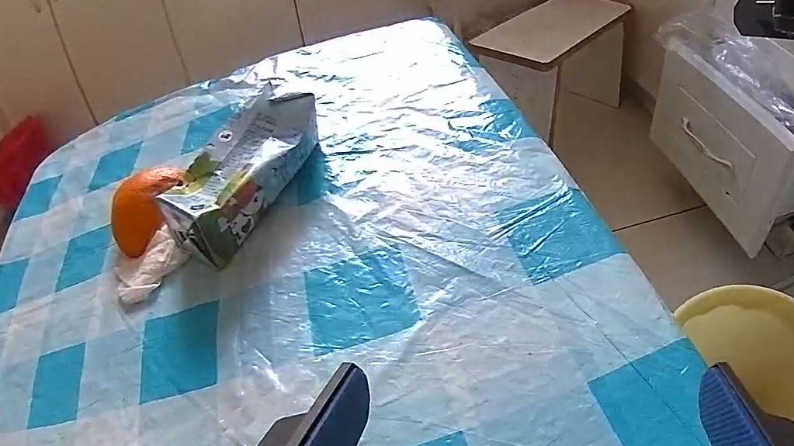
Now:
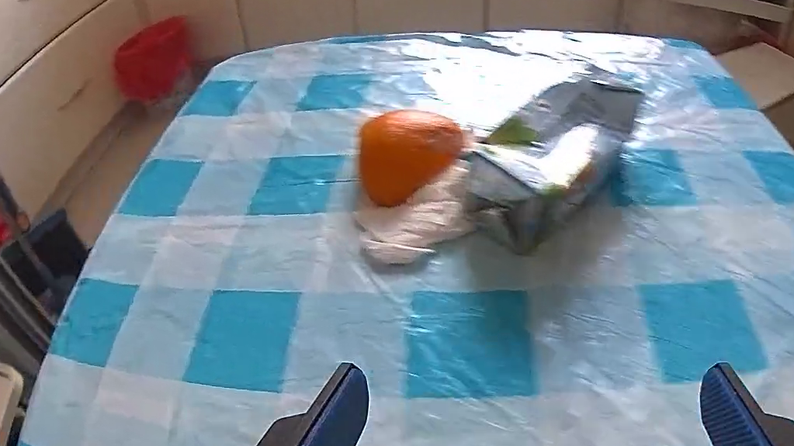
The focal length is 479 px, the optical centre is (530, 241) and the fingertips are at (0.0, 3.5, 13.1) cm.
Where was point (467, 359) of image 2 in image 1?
[174, 366]
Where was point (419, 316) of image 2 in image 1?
[148, 339]
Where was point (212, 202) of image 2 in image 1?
[35, 288]
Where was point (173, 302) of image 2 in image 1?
[18, 373]
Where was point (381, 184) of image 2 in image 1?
[128, 240]
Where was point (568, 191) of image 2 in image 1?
[229, 208]
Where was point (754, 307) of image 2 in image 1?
[414, 266]
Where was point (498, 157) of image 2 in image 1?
[180, 195]
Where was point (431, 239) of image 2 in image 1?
[157, 275]
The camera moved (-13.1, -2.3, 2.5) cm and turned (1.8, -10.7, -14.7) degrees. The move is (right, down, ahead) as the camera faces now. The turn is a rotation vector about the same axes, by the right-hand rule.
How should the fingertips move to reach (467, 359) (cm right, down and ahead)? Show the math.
Match in image 1: (174, 366)
Lens distortion: too large to triangulate
Depth: about 19.8 cm
Right of the camera: about -2.7 cm
Down from the camera: about 5.0 cm
From the fingertips = (right, down, depth) - fingertips = (-2.7, 5.0, 19.8) - (0.0, 3.5, 13.1) = (-2.7, 1.5, 6.7) cm
Is that point where the fingertips would close? no
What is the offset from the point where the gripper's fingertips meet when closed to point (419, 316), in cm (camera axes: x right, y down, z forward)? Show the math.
Match in image 1: (148, 339)
Lens distortion: too large to triangulate
Depth: about 21.3 cm
Right of the camera: about -5.1 cm
Down from the camera: about 3.4 cm
From the fingertips = (right, down, depth) - fingertips = (-5.1, 3.4, 21.3) - (0.0, 3.5, 13.1) = (-5.1, -0.1, 8.2) cm
Is that point where the fingertips would close? no
